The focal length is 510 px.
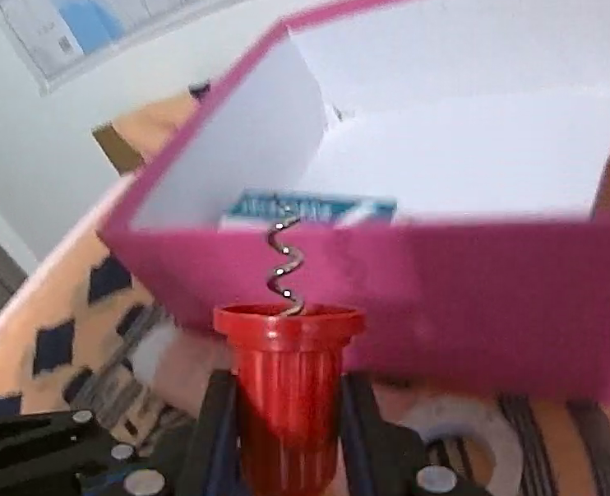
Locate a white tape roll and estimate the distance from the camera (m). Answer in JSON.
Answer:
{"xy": [482, 433], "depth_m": 0.180}

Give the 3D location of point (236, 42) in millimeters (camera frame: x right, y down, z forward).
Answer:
(-68, -209, 482)

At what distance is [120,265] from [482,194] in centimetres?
31.4

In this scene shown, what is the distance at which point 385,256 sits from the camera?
6.20 inches

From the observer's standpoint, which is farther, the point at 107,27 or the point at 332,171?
the point at 107,27

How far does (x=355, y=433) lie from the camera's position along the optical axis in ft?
0.307

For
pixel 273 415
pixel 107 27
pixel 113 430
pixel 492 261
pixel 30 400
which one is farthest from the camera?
pixel 107 27

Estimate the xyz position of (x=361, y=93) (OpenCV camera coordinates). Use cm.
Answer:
(4.6, -12.6, 39.7)

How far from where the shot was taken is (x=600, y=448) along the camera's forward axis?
158 millimetres

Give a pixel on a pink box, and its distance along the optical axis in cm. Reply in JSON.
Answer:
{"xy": [473, 302], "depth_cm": 15.8}

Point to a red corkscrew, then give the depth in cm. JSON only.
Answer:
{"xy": [290, 402], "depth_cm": 10.7}

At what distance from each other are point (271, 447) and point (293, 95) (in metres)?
0.321

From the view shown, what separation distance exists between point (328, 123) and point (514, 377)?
29.4cm

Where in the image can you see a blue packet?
[308,209]

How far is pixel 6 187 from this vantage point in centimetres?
109.4

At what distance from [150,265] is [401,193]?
0.168m

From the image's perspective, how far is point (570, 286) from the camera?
5.23 inches

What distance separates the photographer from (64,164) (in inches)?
33.70

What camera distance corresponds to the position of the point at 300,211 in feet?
0.901

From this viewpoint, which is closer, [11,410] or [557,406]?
[557,406]

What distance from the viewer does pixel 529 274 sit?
0.447ft
